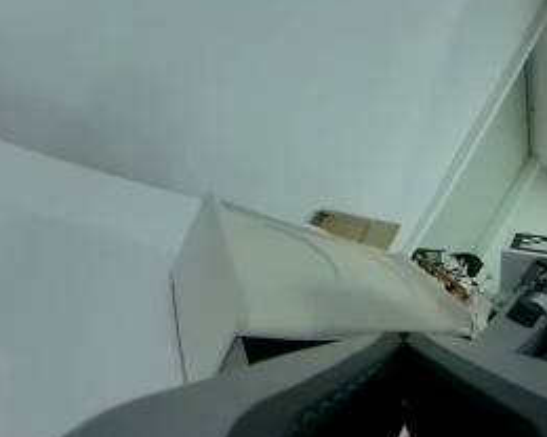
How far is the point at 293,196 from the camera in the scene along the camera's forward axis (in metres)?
0.833

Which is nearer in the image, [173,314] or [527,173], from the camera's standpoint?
[173,314]

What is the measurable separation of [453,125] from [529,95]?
2.204 metres

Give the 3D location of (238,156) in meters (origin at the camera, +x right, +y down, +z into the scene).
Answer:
(-0.072, -0.123, 0.663)

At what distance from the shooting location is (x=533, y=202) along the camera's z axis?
12.401 feet

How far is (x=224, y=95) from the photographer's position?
0.562 metres

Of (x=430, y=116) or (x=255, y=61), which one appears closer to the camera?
(x=255, y=61)

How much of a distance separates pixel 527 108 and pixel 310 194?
3174mm

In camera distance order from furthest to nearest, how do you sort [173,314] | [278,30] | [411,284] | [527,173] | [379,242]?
[527,173], [379,242], [278,30], [411,284], [173,314]

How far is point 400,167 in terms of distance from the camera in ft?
3.606

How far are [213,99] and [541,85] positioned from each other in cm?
299.9

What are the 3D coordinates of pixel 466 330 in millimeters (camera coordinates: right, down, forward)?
(174, 115, 260)

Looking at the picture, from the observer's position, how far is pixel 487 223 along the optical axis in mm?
3995

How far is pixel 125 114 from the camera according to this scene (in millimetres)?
490

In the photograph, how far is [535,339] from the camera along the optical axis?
0.151 m

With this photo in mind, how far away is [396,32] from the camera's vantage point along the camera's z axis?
2.255ft

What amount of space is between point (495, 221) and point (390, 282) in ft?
15.981

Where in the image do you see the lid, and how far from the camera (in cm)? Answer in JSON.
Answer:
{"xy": [278, 269], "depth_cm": 22.6}
